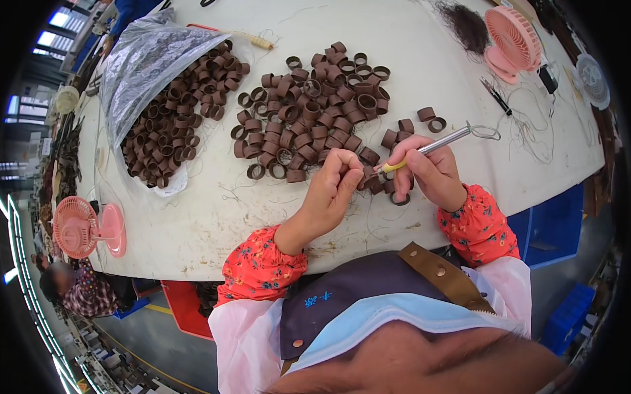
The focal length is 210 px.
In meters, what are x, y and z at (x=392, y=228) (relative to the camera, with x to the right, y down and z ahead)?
(0.132, 0.054, 0.333)

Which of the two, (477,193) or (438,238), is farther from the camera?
(438,238)

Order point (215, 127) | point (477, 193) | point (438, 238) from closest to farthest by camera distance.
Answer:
point (477, 193) < point (438, 238) < point (215, 127)

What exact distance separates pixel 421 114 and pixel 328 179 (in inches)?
8.53

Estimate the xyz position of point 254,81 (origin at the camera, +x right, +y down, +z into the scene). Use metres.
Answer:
(-0.123, -0.237, 0.361)

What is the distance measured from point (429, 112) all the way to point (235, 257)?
42.0 centimetres

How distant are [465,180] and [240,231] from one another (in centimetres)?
44.0

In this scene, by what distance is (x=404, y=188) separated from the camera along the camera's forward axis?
23.1cm

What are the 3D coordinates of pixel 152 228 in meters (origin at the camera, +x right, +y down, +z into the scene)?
(-0.434, 0.084, 0.422)

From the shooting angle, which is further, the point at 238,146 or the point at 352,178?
the point at 238,146

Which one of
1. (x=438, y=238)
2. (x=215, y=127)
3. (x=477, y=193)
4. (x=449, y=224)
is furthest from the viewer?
(x=215, y=127)

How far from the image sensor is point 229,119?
0.374m

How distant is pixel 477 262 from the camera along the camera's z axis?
0.264m

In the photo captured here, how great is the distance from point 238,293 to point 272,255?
9.6 centimetres

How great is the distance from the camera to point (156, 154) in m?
0.354

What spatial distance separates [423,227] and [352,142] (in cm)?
19.0

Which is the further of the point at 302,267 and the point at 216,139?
the point at 216,139

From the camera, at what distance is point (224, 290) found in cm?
29.8

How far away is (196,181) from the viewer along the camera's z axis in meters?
0.391

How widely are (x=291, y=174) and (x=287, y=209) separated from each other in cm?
6.6

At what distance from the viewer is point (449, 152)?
198mm

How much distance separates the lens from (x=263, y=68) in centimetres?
35.9

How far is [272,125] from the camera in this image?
1.117 feet
